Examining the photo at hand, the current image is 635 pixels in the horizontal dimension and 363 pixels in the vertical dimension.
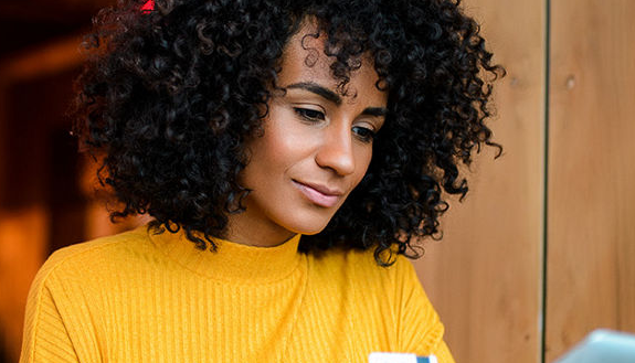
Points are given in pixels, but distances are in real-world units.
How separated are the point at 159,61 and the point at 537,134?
951 millimetres

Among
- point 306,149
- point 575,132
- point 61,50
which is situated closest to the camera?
point 306,149

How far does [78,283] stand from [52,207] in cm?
919

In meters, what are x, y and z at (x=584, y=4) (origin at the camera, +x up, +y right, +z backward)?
(0.34, 0.52, -2.22)

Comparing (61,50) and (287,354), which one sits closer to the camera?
(287,354)

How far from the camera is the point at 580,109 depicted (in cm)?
220

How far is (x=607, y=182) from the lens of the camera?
2126 mm

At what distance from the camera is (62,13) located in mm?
8699

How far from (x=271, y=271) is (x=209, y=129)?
252 mm

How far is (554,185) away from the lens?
223 cm

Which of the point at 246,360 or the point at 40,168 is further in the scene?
the point at 40,168

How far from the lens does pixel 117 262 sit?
160 cm

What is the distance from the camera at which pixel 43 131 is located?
10.6 m

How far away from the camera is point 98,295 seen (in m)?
1.54

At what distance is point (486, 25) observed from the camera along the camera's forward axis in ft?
8.03

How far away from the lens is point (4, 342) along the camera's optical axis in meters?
10.8

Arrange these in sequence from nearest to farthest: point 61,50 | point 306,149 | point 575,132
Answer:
point 306,149
point 575,132
point 61,50

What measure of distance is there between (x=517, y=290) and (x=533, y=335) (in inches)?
4.0

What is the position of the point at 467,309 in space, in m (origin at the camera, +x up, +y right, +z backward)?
(-0.28, 0.32, -2.40)

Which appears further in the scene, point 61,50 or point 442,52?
point 61,50

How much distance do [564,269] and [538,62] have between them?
434mm

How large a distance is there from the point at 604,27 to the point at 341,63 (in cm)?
83

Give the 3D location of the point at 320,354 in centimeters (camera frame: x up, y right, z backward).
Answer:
(-27, 1, -168)
